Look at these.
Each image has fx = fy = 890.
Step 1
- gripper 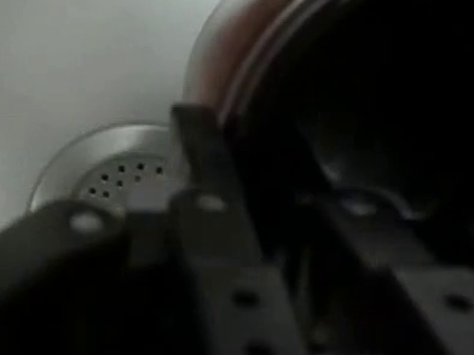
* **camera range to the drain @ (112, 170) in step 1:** 42.9 centimeters
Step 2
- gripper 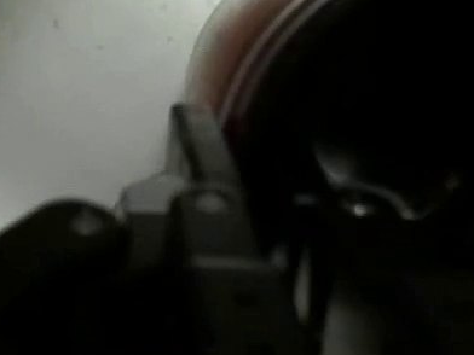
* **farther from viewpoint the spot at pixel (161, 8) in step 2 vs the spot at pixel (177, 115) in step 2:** the spot at pixel (161, 8) in step 2
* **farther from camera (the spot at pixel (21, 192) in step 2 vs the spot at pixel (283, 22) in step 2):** the spot at pixel (21, 192) in step 2
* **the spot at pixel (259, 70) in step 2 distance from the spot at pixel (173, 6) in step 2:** 13.1 centimeters
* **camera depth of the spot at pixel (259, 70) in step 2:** 16.1 centimeters
